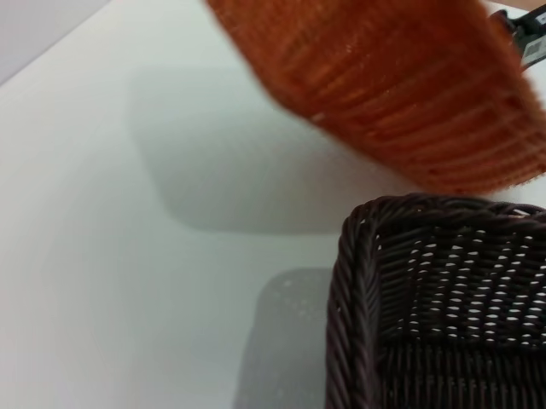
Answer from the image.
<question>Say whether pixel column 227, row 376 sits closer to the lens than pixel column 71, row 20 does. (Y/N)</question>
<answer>Y</answer>
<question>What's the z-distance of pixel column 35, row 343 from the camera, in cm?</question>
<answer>29.4 cm</answer>
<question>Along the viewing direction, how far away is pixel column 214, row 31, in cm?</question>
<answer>55.0 cm</answer>
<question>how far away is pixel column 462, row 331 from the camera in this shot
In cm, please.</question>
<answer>31.6 cm</answer>
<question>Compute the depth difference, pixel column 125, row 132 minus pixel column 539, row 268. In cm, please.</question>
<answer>14.4 cm</answer>
